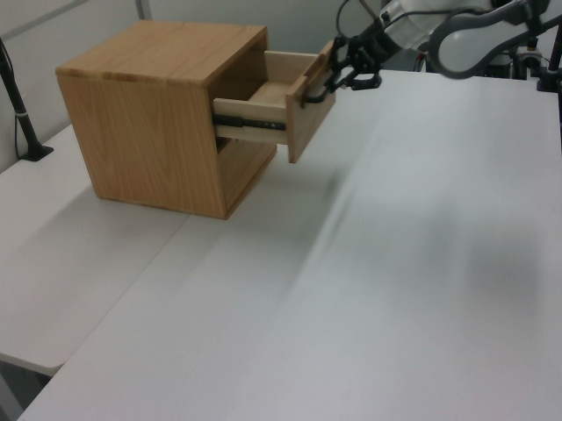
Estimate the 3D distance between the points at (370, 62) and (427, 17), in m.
0.148
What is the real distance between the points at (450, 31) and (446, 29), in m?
0.008
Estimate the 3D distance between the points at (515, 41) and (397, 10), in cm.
21.7
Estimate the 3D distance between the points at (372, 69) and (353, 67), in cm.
3.9
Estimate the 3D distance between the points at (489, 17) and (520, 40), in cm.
5.9
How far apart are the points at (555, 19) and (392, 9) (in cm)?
27.3
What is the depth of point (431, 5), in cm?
91.2
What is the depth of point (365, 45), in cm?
100.6
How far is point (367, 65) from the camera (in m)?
1.046
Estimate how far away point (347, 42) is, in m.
1.047
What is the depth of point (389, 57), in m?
1.015
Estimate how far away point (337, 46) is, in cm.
105.0
